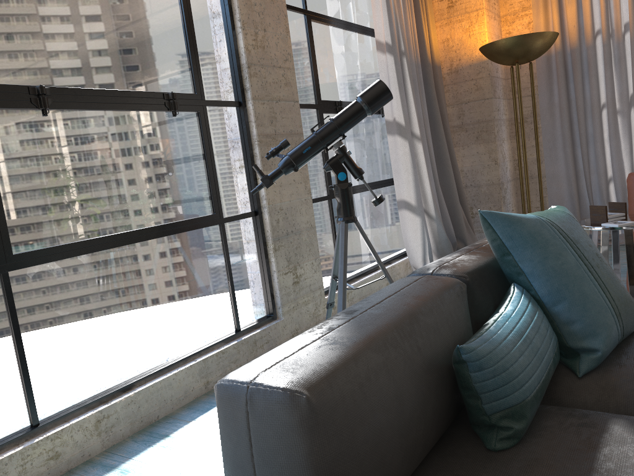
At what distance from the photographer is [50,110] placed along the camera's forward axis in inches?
86.1

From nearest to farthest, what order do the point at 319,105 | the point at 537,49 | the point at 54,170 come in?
the point at 54,170 → the point at 319,105 → the point at 537,49

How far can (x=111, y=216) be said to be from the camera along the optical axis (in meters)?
2.40

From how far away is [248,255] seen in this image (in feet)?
10.2

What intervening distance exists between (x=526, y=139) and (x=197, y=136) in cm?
382

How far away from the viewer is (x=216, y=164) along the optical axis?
9.64ft

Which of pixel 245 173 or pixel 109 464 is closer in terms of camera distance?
pixel 109 464

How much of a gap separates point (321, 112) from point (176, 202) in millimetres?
1464

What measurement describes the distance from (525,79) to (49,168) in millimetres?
4656

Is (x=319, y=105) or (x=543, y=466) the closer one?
(x=543, y=466)

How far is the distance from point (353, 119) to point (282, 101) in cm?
83

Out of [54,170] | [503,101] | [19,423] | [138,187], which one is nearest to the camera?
[19,423]

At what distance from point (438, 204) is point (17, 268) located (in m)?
3.37

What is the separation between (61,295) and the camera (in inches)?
86.4

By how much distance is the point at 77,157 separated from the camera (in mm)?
2274

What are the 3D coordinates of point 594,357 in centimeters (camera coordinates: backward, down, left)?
(-147, 32, -74)

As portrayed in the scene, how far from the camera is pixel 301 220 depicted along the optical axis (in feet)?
11.3

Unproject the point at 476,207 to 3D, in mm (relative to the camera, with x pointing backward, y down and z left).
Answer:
(-5364, -299, -1558)

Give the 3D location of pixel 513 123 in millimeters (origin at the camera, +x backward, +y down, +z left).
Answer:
(-5529, -1150, -1979)

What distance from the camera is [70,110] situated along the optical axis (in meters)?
2.26

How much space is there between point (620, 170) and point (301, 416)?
4844 millimetres

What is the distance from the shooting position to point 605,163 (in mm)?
4923

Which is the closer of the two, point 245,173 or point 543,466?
point 543,466
